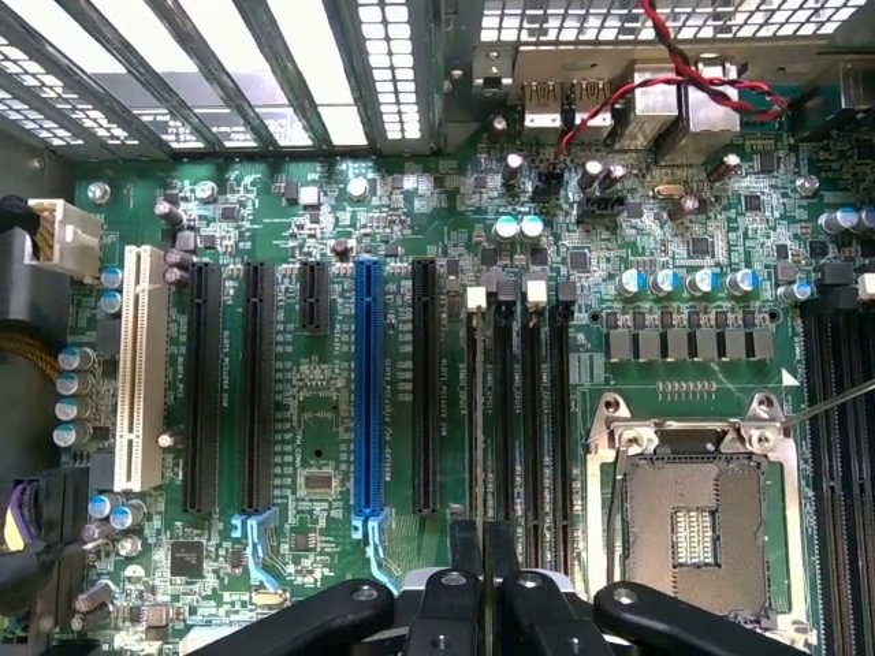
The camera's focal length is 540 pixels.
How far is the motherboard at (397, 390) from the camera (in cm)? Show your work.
Real span ≈ 26.4 cm
Endpoints: (90, 390), (804, 390)
Span in the image = 804 - 90 = 714 px
Distance = focal length × real span / span in the image = 540 × 26.4 / 714 = 20.0 cm
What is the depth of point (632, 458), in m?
0.194
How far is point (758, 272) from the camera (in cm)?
20.1
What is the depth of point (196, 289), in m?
0.195
